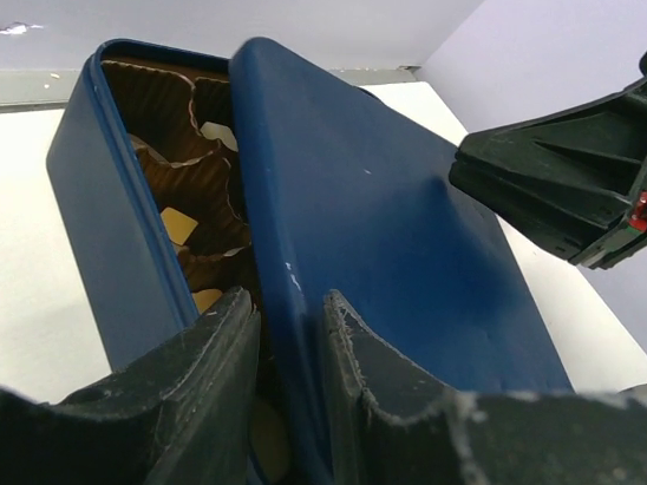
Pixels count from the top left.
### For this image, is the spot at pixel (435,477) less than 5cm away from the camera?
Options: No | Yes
Yes

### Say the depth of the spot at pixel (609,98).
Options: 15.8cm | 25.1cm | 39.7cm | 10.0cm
25.1cm

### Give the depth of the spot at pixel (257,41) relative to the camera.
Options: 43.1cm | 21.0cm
21.0cm

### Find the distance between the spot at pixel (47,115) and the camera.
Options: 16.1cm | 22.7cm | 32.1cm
22.7cm

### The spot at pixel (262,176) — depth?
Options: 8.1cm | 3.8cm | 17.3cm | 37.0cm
17.3cm

